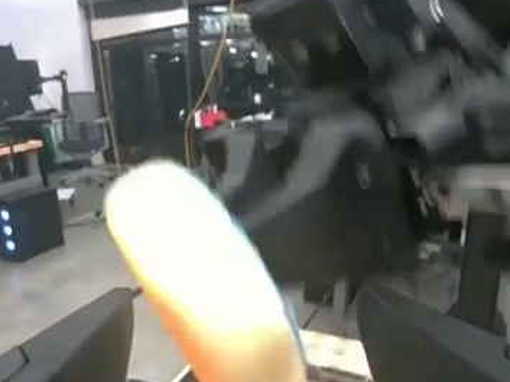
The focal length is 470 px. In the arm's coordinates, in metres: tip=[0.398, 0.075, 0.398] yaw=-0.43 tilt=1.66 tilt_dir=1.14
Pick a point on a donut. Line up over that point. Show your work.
Donut: at (205, 293)
Spot straight below the gripper: (253, 336)
Error right in the picture ≈ -0.011 m
Error up in the picture ≈ 0.005 m
Picture right, in the arm's axes = (cos(yaw), sin(yaw)) = (cos(-0.43), sin(-0.43)) = (0.909, -0.417)
Picture up, in the arm's axes = (-sin(yaw), cos(yaw)) = (0.417, 0.909)
Move = error right × picture right + error up × picture up = -0.011 × (0.909, -0.417) + 0.005 × (0.417, 0.909) = (-0.008, 0.009) m
Goal = tip + move = (0.398, 0.075) + (-0.008, 0.009) = (0.390, 0.084) m
Distance to move = √((-0.008)² + 0.009²) = 0.012 m
Already lined up (within 0.02 m)? 0.012 < 0.02, so yes
